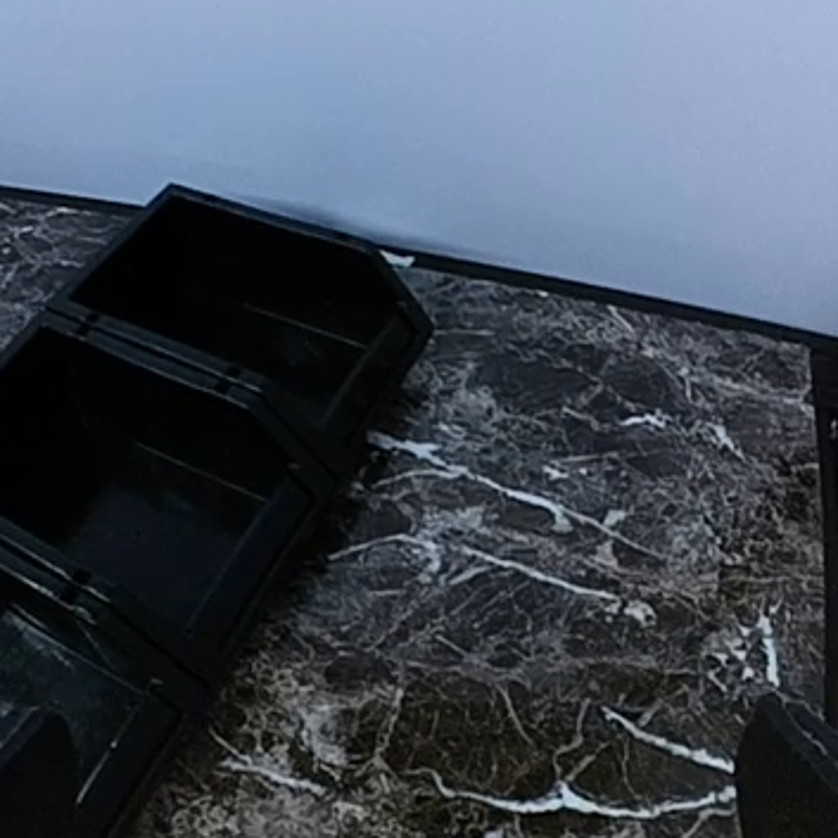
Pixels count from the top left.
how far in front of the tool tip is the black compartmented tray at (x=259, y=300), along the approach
about 40.6 cm
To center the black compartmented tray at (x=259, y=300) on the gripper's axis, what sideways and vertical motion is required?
left 9.1 cm and down 10.1 cm
